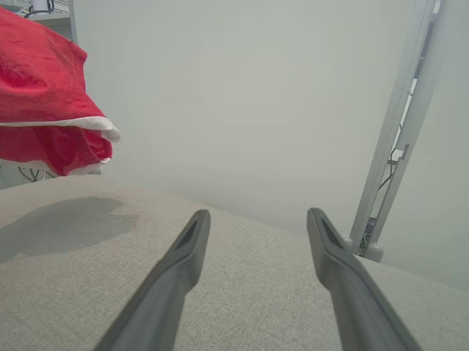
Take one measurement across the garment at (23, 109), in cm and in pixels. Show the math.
Physical size ≈ 15.1 cm
Edges: (10, 161), (45, 27)
Size in the image = √((45 − 10)² + (161 − 27)²) = 138 px
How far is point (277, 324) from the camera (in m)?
0.22
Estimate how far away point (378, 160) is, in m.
0.55
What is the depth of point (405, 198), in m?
0.56
